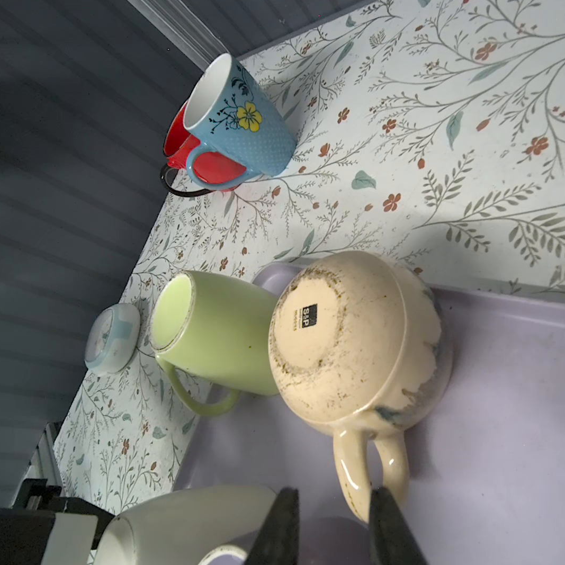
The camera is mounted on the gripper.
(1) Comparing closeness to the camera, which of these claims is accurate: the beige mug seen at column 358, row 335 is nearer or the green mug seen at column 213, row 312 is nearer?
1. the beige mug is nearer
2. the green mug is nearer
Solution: 1.
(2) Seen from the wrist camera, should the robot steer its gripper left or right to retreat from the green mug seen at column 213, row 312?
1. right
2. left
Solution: 1.
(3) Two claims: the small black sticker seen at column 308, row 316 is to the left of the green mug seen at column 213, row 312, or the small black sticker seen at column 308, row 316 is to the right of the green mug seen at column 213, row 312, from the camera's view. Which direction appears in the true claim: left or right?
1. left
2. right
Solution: 2.
